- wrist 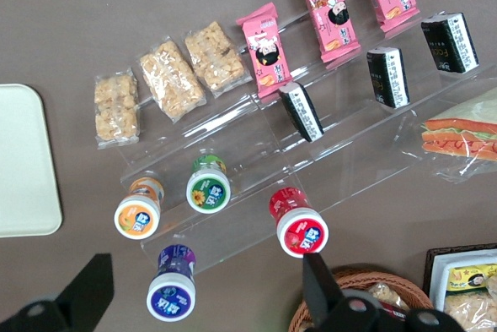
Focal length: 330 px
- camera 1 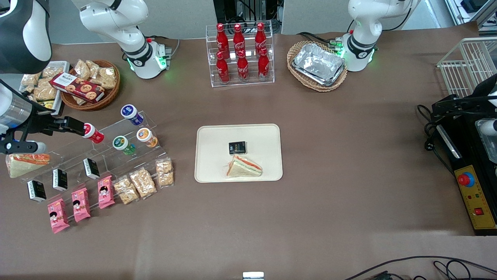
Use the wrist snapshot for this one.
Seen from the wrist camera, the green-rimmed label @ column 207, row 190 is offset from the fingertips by 2.1 cm left.
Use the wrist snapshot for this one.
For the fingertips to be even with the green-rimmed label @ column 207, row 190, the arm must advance 24.7 cm.
